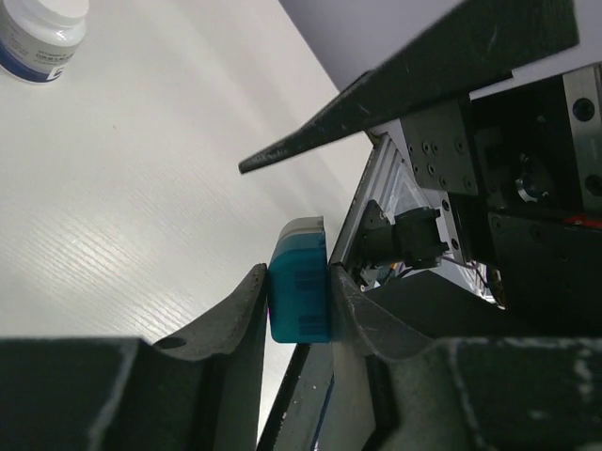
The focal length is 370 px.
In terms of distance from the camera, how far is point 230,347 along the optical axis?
0.075 meters

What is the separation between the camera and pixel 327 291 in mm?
133

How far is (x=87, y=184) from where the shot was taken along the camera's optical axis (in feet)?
1.036

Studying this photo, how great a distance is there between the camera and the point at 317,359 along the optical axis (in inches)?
18.73

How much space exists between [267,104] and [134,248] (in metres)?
0.290

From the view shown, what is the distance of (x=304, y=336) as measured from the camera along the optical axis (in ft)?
0.444

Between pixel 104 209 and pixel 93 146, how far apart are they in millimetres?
60

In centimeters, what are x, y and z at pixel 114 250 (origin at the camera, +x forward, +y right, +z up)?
(32.0, -16.6, -1.9)

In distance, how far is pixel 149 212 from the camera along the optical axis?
0.352m

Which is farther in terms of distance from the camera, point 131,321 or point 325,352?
point 325,352

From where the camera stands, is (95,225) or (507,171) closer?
(507,171)

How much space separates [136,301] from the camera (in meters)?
0.324

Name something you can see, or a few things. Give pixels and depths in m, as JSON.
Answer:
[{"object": "teal cube", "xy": [301, 315], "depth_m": 0.134}]

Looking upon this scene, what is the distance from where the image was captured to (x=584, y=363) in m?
0.032

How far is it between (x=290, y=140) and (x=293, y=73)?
1.631 ft

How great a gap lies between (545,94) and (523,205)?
0.038 meters

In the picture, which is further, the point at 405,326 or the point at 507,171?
the point at 507,171

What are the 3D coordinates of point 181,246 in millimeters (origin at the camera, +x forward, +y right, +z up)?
(369, -124, -18)
